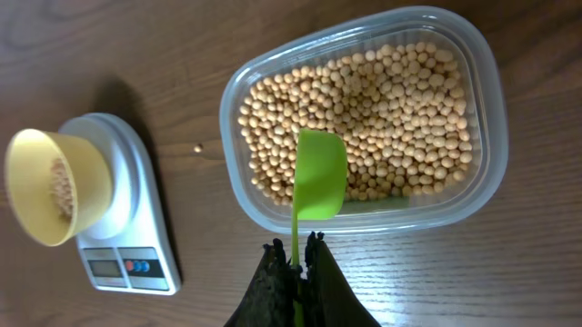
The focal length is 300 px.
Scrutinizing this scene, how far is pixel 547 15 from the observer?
181 mm

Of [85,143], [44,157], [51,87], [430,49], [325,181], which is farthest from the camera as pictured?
[51,87]

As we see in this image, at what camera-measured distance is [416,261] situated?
0.23 metres

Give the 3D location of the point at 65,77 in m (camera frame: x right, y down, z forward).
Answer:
(-0.298, -0.113, 0.390)

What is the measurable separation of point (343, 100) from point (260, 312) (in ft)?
0.52

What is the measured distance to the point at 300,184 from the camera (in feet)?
0.40

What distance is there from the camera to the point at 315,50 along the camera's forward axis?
17.8cm

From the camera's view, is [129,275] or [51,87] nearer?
[129,275]

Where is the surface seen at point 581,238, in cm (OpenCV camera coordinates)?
(18.7, 4.9, 18.7)

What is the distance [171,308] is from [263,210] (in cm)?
24.7

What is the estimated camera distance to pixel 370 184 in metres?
0.20

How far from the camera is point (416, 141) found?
7.16 inches

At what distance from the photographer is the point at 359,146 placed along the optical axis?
0.642 ft

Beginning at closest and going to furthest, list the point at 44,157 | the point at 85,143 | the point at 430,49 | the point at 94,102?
the point at 430,49
the point at 85,143
the point at 44,157
the point at 94,102

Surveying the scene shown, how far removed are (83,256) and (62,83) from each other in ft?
0.77

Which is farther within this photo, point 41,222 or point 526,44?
point 41,222

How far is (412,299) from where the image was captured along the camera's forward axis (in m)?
0.24

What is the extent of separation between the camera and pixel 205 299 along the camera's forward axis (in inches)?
13.06

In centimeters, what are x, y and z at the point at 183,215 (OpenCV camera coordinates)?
(-11.8, 6.0, 33.0)

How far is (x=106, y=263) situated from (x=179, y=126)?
20.8cm

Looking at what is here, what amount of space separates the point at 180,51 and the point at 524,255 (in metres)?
0.34

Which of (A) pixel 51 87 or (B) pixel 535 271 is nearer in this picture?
(B) pixel 535 271

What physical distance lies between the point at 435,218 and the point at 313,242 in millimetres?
95
